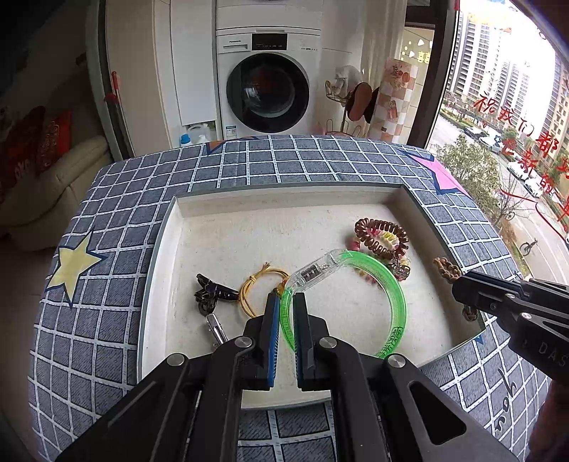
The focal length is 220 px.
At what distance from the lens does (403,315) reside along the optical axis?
4.57 inches

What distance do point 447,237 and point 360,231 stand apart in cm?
15.4

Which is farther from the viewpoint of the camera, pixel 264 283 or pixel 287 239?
pixel 287 239

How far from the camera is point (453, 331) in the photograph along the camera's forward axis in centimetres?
16.2

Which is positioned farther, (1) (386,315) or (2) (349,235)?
(2) (349,235)

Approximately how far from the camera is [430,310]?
17.7 centimetres

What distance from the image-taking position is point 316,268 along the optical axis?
0.427 feet

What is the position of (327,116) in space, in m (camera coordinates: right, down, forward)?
(0.262, -0.817, 1.232)

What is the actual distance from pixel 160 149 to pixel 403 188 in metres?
1.110

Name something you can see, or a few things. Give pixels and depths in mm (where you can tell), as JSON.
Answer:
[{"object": "green bangle", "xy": [398, 295]}, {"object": "tray", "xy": [162, 249], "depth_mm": 185}]

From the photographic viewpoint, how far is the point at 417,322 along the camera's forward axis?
170 mm

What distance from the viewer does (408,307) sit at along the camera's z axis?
0.180 metres

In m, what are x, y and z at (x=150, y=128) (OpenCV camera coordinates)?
(-0.660, -0.556, 0.808)

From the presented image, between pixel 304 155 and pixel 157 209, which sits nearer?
pixel 157 209

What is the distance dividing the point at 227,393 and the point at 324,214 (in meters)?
0.226

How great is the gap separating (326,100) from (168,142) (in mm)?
964

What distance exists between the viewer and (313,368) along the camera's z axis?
0.228 ft

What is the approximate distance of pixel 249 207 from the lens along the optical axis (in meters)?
0.249
